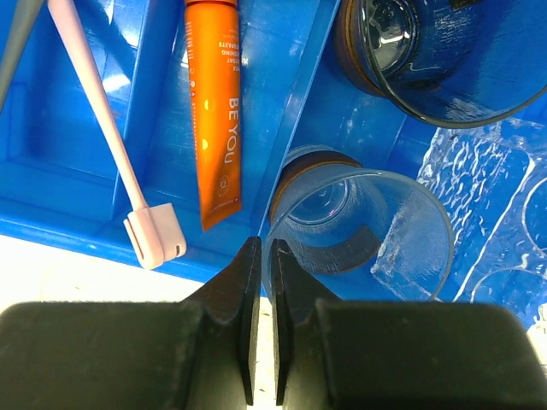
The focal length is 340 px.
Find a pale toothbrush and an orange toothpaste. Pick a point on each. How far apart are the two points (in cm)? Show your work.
Pale toothbrush: pixel (104, 116), depth ≈ 16.7 cm
Orange toothpaste: pixel (214, 112), depth ≈ 19.5 cm
Gap across the image ≈ 5.2 cm
Depth gap = 19.5 − 16.7 = 2.8 cm
Total distance = √(gap across the image² + depth gap²) = √(5.2² + 2.8²) = 5.9 cm
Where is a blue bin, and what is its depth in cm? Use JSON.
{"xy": [69, 214], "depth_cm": 17.5}
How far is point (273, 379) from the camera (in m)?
0.318
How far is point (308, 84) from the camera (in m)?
0.170
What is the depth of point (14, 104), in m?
0.201
